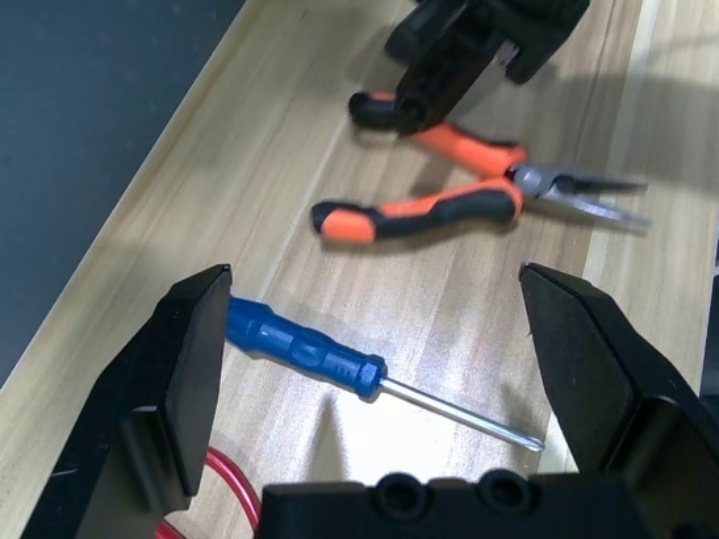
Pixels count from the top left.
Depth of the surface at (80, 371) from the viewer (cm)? about 26.2 cm
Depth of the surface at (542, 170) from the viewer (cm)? about 27.0 cm
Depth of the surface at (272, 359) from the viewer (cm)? about 25.8 cm
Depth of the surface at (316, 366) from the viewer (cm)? about 24.1 cm
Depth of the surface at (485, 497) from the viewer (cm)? about 6.0 cm
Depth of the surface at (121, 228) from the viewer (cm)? about 29.6 cm
